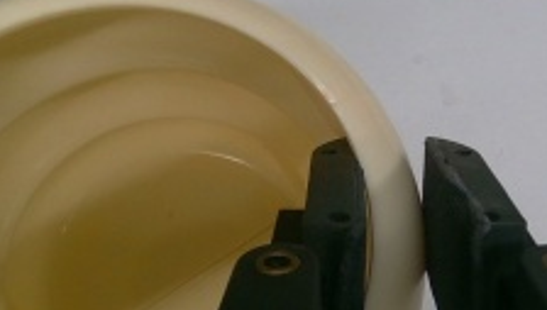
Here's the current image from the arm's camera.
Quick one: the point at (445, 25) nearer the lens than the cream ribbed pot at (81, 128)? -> No.
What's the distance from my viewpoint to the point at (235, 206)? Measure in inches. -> Estimated at 6.9 in.
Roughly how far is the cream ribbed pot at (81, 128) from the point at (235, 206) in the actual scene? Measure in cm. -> Looks like 5.0 cm.
